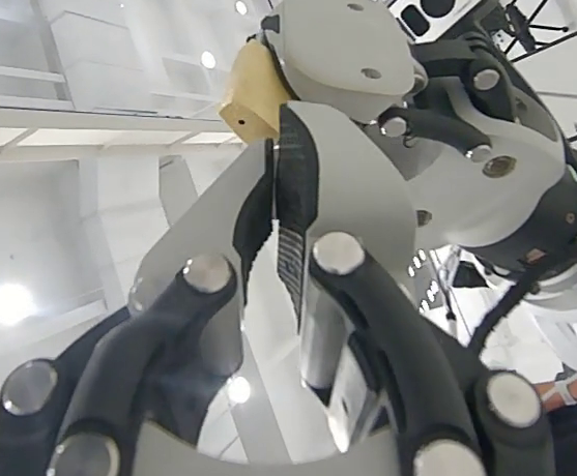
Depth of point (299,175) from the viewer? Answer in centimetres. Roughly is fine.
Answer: 11 cm
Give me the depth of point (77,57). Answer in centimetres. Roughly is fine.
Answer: 356 cm
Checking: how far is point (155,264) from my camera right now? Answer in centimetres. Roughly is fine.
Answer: 9 cm
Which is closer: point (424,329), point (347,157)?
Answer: point (424,329)
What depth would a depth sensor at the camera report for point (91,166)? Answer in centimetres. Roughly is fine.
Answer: 365 cm
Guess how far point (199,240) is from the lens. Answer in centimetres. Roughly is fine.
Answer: 10 cm
